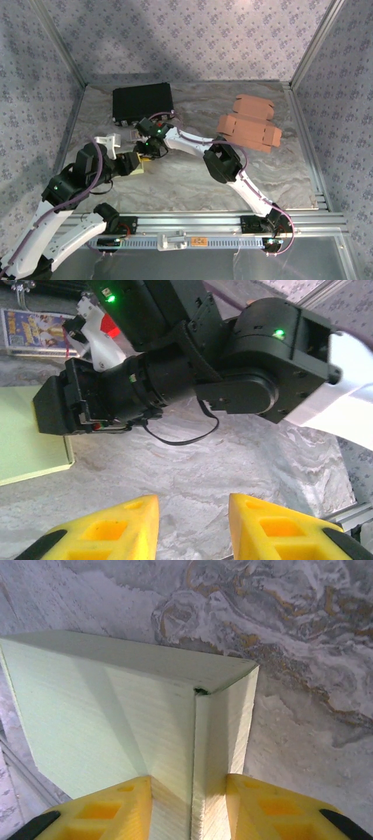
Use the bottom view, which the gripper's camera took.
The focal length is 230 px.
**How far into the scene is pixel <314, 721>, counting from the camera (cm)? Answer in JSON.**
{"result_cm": 8.7}

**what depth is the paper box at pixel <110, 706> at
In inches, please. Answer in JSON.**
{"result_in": 3.6}

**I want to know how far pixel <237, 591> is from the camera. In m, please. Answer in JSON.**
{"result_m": 0.088}

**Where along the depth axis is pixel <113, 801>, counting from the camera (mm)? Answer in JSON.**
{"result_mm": 71}

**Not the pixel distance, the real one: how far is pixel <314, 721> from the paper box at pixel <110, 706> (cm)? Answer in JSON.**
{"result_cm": 8.0}

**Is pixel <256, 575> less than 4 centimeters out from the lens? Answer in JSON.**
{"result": false}

